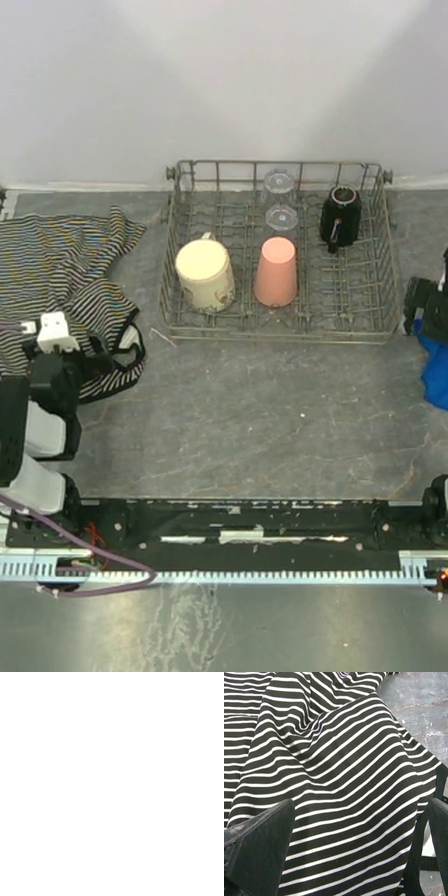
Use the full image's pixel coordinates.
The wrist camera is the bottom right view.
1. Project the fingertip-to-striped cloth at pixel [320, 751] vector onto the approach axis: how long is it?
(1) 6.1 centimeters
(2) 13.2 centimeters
(1) 6.1 centimeters
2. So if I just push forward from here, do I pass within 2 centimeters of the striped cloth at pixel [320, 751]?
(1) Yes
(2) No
(2) No
